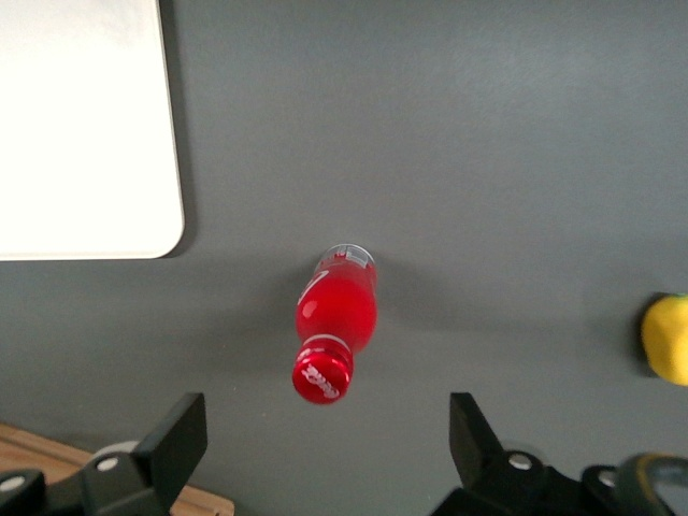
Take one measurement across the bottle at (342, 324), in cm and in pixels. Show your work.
Actual size ~ 4.8 cm
Edge pixels: (296, 322), (375, 326)
Size in pixels = sqrt((375 - 296)**2 + (326 - 322)**2) = 79 px
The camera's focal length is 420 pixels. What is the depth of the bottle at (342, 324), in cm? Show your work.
Distance = focal length * actual size / size in pixels = 420 * 4.8 / 79 = 25.5 cm
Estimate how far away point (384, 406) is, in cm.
39.8
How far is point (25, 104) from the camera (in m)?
0.34
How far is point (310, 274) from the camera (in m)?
0.37
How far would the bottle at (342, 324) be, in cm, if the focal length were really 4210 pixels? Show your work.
Distance = focal length * actual size / size in pixels = 4210 * 4.8 / 79 = 255.8 cm
